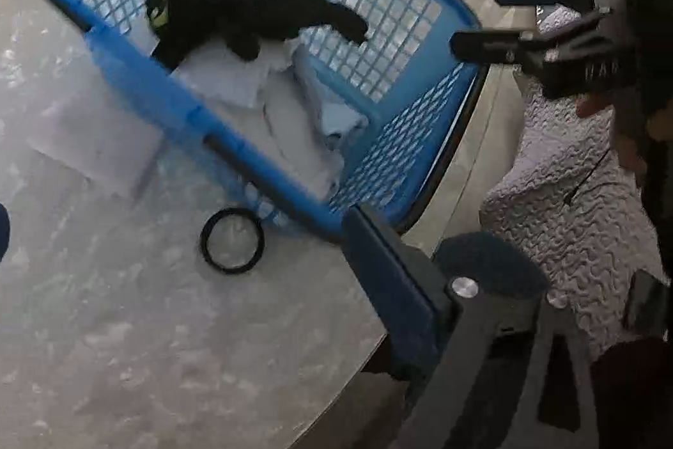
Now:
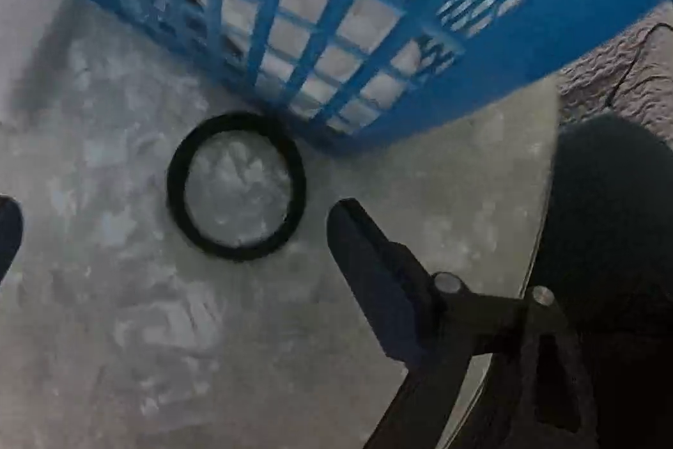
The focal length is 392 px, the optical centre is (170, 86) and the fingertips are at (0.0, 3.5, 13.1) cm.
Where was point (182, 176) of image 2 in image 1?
[207, 233]
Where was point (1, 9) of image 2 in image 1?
[126, 142]
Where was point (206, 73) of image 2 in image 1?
[224, 188]
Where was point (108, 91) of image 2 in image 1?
[176, 189]
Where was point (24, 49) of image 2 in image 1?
[141, 168]
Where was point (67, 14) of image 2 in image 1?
[160, 148]
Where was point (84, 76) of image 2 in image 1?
[165, 180]
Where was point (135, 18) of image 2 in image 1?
[193, 155]
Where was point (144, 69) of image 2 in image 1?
[194, 181]
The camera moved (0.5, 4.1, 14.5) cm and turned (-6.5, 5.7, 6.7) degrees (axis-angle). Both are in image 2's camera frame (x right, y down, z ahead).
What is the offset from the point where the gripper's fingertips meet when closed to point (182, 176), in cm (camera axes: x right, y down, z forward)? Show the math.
Match in image 1: (207, 233)
Lens distortion: small
With the camera's turn undone = (207, 233) rotated by (6.5, -5.7, -6.7) degrees = (181, 181)
Shift in y = 181 - 176 = 5 px, too small to triangulate
Depth: about 12.4 cm
Right of the camera = (x - centre x) * depth / focal length = (182 - 170) * 12.4 / 392 = 0.4 cm
Down from the camera = (y - centre y) * depth / focal length = (176 - 86) * 12.4 / 392 = 2.8 cm
Offset = (right, down, depth) - fingertips = (0.4, 2.8, 12.4) - (0.0, 3.5, 13.1) = (0.4, -0.7, -0.7) cm
Is that point where the fingertips would close? yes
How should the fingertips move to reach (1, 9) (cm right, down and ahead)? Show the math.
Match in image 1: (126, 142)
Lens distortion: noticeable, but triangulation still works here
With the camera's turn undone = (126, 142) rotated by (6.5, -5.7, -6.7) degrees = (91, 105)
Shift in y = 105 - 9 = 96 px
Pixels from centre = 105 - 86 = 19 px
Depth = (focal length * move down - pixels from centre * move ahead) / shift = (392 * 4.1 - 19 * 14.5) / 96 = (1607.2 - 275.5) / 96 = 1331.7 / 96 = 13.9 cm
Right of the camera: about -6.5 cm
Down from the camera: about -3.0 cm
Offset = (right, down, depth) - fingertips = (-6.5, -3.0, 13.9) - (0.0, 3.5, 13.1) = (-6.5, -6.5, 0.8) cm
Is that point where the fingertips would close? no
